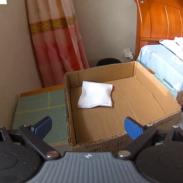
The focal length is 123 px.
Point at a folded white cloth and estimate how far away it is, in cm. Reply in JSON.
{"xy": [96, 96], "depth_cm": 34.0}
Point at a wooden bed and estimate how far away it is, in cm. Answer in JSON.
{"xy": [171, 16], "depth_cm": 91.5}
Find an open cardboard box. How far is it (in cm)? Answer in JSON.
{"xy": [170, 110], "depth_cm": 25.5}
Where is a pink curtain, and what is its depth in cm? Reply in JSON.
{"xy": [55, 33], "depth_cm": 65.9}
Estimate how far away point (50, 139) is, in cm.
27.1
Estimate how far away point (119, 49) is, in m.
1.24
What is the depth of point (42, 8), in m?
0.56
